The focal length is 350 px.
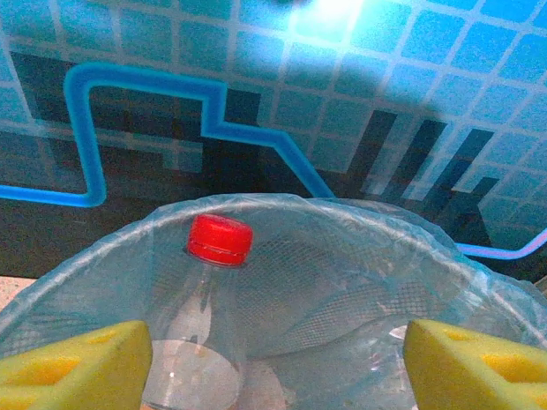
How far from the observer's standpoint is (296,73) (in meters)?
0.248

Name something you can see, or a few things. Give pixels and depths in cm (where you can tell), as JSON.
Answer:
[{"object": "clear red-capped bottle", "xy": [220, 239]}, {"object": "liner", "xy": [341, 216], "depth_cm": 19.5}]

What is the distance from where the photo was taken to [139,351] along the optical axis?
0.085 m

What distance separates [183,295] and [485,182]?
0.973 ft

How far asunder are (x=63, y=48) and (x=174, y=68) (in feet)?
0.241

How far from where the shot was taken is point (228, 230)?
154 mm

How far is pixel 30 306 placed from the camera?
0.426ft

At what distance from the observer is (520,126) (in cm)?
27.9

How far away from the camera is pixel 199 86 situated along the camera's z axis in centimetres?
25.4

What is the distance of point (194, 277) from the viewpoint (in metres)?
0.163

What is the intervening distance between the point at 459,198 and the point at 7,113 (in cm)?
40.1

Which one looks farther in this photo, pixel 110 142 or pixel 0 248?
pixel 0 248

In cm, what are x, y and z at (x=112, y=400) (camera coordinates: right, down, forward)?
(-3.4, 4.2, 7.2)

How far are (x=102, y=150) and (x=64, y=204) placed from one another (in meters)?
0.087

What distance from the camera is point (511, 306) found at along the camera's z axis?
0.170 meters

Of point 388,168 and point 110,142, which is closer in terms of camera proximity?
point 110,142

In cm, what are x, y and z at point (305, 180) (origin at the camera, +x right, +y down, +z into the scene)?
(3.0, -2.3, 32.0)

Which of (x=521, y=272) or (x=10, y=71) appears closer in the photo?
(x=10, y=71)
